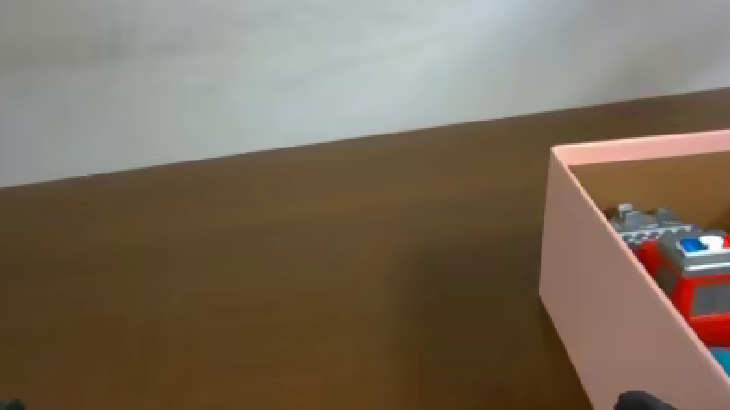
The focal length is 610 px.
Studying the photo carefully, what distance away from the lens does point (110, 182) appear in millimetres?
581

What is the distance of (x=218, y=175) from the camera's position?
0.58 meters

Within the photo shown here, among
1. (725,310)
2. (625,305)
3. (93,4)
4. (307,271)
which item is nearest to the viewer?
(625,305)

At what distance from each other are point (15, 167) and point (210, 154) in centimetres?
19.7

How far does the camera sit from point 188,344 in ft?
1.22

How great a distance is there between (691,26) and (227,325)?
53.8 centimetres

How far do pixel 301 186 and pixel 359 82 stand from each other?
0.420 ft

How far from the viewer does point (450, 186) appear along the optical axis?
0.52 m

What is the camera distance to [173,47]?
0.56 metres

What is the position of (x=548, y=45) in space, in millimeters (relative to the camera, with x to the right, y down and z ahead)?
(179, -157, 606)

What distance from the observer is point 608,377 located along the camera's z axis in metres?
0.29

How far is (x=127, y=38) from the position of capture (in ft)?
1.80

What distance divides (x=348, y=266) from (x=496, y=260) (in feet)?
0.34

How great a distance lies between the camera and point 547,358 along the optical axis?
13.33 inches

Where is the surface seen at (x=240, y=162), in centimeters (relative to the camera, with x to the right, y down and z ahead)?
(-12.5, -4.2, 59.8)

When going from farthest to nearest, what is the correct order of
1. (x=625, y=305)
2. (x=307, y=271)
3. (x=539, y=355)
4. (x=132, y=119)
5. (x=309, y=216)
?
(x=132, y=119) > (x=309, y=216) > (x=307, y=271) > (x=539, y=355) > (x=625, y=305)

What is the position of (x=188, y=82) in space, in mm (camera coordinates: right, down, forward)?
(-171, -118, 574)

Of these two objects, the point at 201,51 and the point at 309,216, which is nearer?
the point at 309,216

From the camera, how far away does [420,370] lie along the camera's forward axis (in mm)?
338

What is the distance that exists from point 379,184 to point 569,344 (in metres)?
0.23

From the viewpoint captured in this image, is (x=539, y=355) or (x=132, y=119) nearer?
(x=539, y=355)

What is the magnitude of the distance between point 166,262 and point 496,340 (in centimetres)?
25.0
